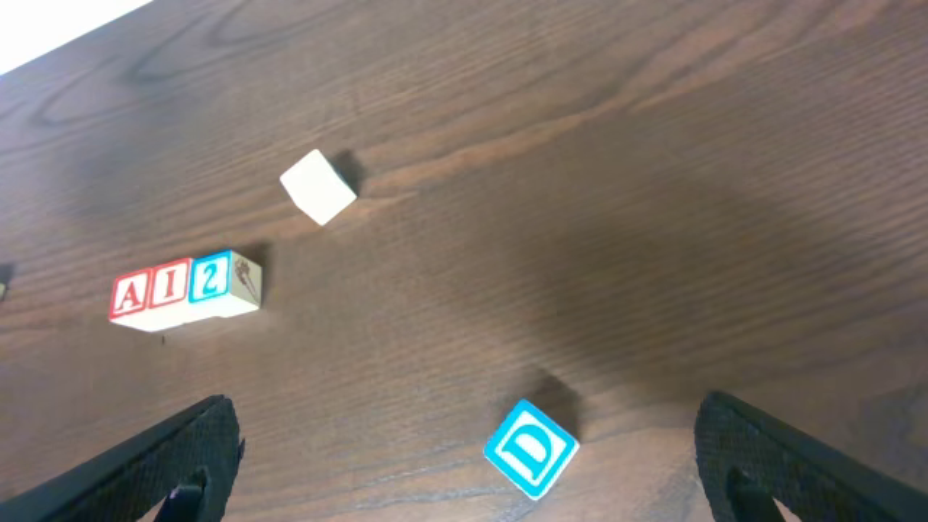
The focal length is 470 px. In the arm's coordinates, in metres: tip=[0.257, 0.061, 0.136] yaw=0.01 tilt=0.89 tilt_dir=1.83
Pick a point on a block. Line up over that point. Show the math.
Block: at (529, 450)
Going straight down, the gripper lands at: (540, 451)
Error right in the image ≈ -0.004 m
Error up in the image ≈ 0.001 m
Image right, in the arm's axes = (cos(yaw), sin(yaw)) = (cos(0.01), sin(0.01)) = (1.000, 0.010)
Image up, in the arm's axes = (-sin(yaw), cos(yaw)) = (-0.010, 1.000)
Move = error right × image right + error up × image up = -0.004 × (1.000, 0.010) + 0.001 × (-0.010, 1.000) = (-0.004, 0.001) m
New position = tip + move = (0.257, 0.061) + (-0.004, 0.001) = (0.253, 0.062) m
Distance to move = √((-0.004)² + 0.001²) = 0.004 m
Already lined up (within 0.02 m)? 0.004 < 0.02, so yes
